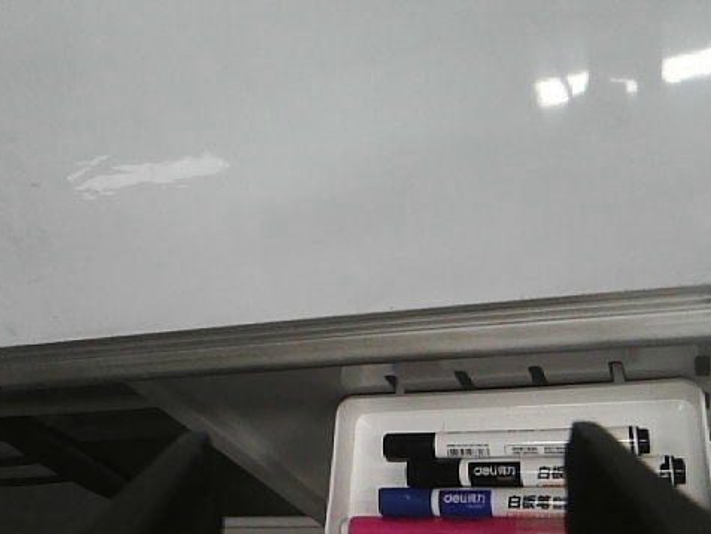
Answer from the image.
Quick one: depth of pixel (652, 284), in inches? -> 9.4 inches
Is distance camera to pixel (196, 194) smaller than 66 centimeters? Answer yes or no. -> yes
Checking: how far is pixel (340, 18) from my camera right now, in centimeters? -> 24.9 centimeters
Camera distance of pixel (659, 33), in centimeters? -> 21.9 centimeters
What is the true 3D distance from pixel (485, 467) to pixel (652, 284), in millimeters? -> 182 millimeters
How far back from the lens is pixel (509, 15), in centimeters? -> 23.1 centimeters
